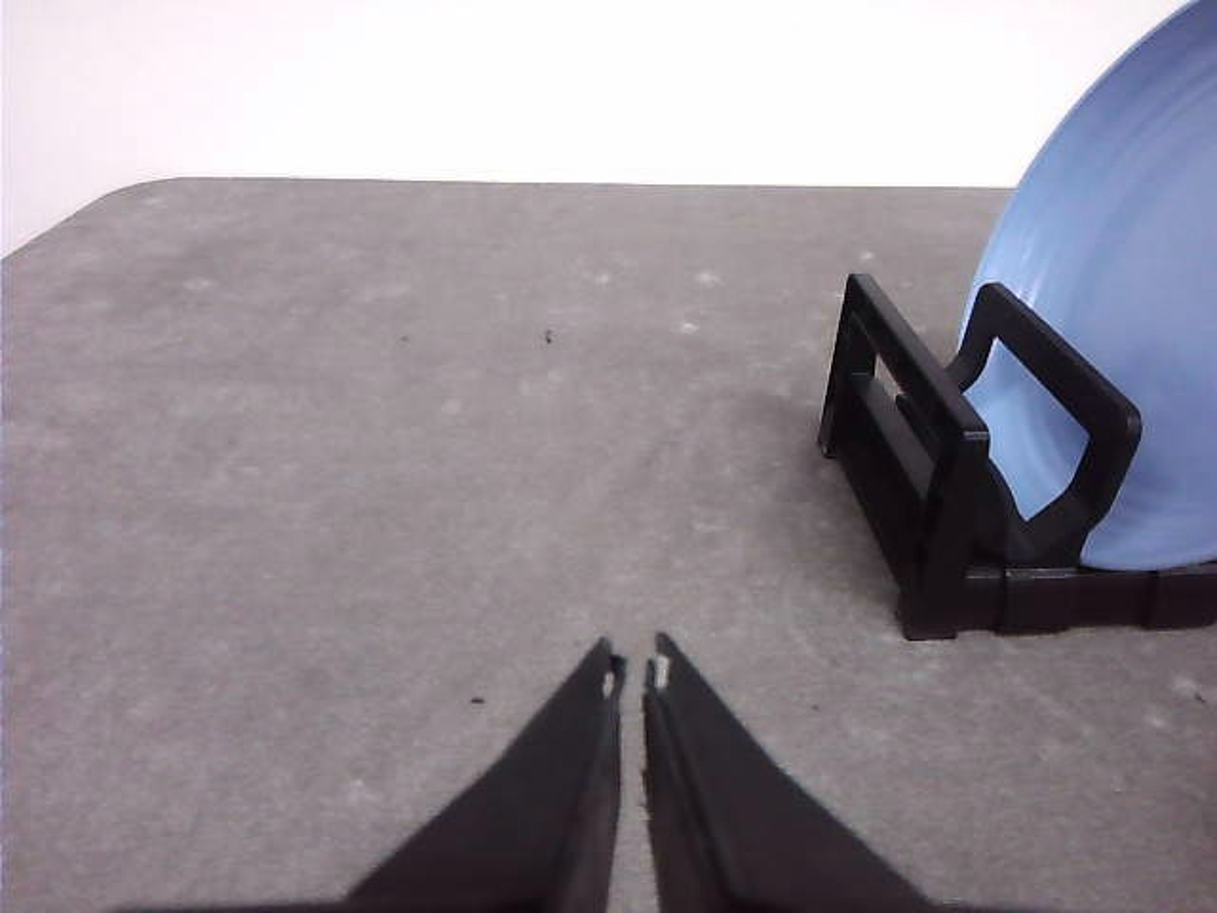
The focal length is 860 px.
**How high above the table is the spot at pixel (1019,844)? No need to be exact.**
~0 cm.

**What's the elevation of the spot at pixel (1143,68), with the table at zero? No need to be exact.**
~15 cm.

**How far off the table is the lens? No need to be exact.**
~20 cm.

